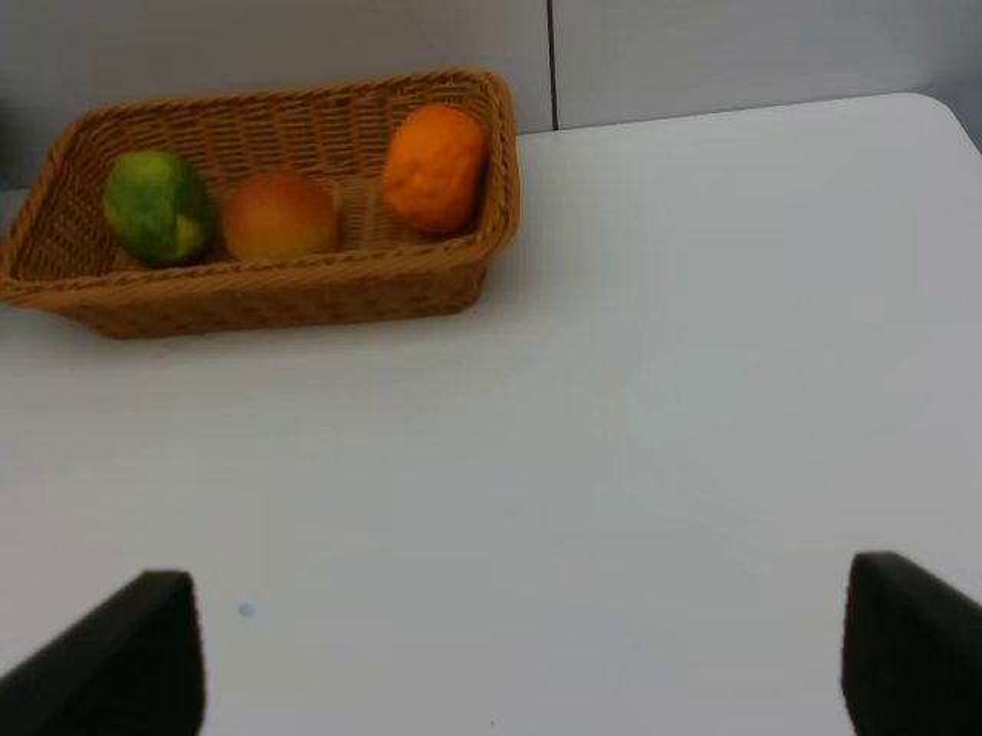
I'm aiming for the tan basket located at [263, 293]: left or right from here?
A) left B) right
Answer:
A) left
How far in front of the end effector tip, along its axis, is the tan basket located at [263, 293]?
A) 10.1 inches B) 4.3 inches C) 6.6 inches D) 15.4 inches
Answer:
D) 15.4 inches
